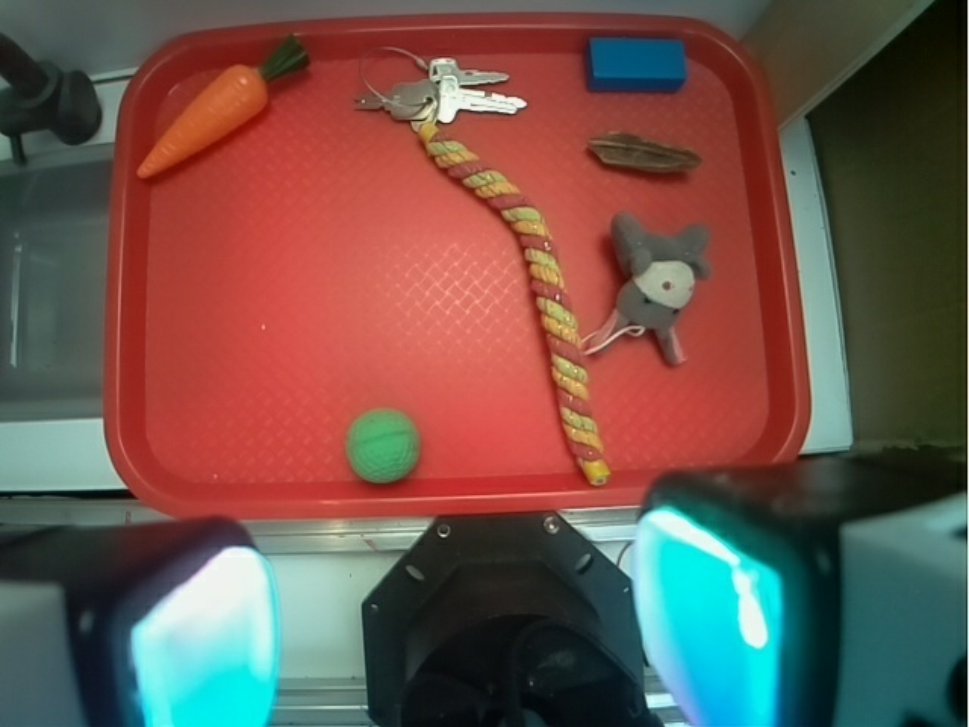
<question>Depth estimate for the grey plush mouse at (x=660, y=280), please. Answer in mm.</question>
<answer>~256 mm</answer>
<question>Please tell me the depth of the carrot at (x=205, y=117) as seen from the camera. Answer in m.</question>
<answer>~0.278 m</answer>
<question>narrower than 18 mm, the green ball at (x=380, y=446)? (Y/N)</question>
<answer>N</answer>
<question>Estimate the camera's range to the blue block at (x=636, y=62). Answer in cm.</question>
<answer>~29.1 cm</answer>
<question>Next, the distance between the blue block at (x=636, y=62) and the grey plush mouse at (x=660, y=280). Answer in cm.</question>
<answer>~14.4 cm</answer>
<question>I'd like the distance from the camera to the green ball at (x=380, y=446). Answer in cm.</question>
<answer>~24.4 cm</answer>
